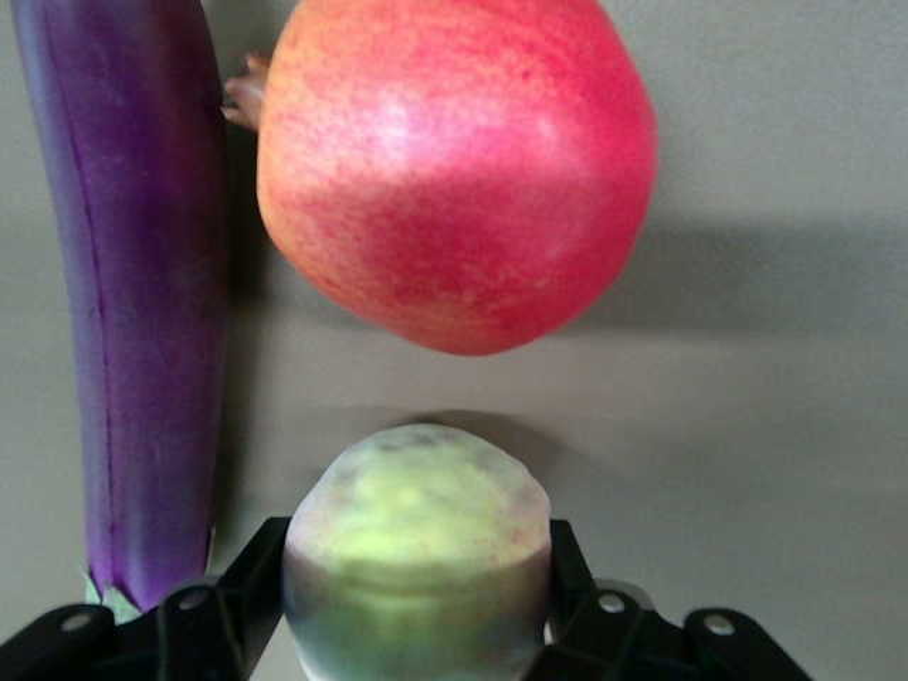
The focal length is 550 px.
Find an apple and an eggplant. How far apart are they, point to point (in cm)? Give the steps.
Apple: at (417, 549), depth ≈ 11.6 cm
Eggplant: at (121, 71), depth ≈ 11.0 cm
Difference in the image plane ≈ 11.5 cm
Depth difference = 11.6 - 11.0 = 0.6 cm
Distance = √(difference in the image plane² + depth difference²) = √(11.5² + 0.6²) = 11.5 cm
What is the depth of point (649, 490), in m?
0.171
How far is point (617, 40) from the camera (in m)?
0.118
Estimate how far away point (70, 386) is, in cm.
18.7
